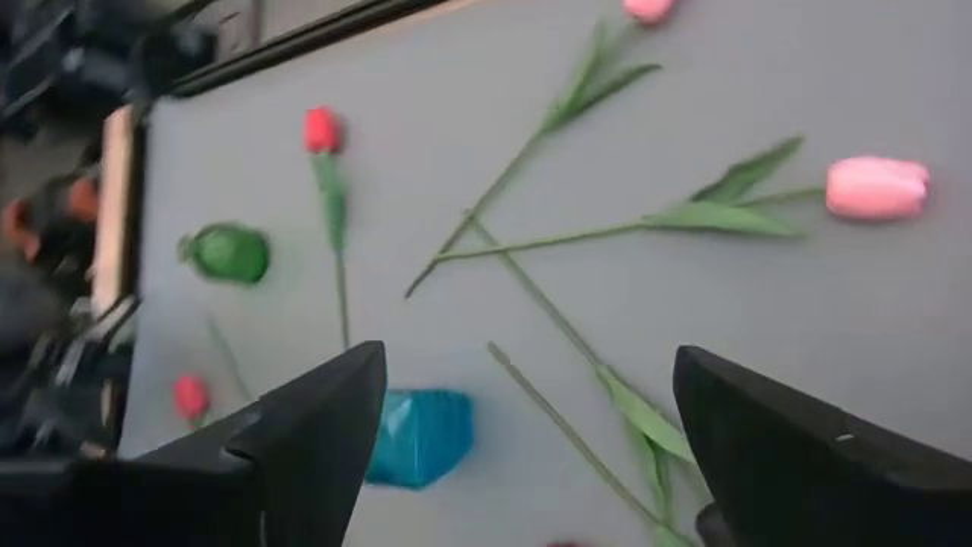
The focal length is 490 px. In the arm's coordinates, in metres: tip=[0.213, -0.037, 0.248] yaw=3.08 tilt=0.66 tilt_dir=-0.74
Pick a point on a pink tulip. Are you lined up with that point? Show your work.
Pink tulip: pixel (877, 187)
Where the gripper would land, going straight down: (703, 316)
Offset right in the picture ≈ 0.095 m
Offset up in the picture ≈ 0.076 m
Picture right, in the arm's axes = (cos(yaw), sin(yaw)) = (cos(3.08), sin(3.08)) = (-0.998, 0.062)
Picture up, in the arm's axes = (-sin(yaw), cos(yaw)) = (-0.062, -0.998)
Move = offset right × picture right + offset up × picture up = 0.095 × (-0.998, 0.062) + 0.076 × (-0.062, -0.998) = (-0.100, -0.070) m
Target = tip + move = (0.213, -0.037) + (-0.100, -0.070) = (0.113, -0.107) m
Length of the move = √((-0.100)² + (-0.070)²) = 0.122 m
Lined up (within 0.02 m)? 0.122 ≥ 0.02, so no
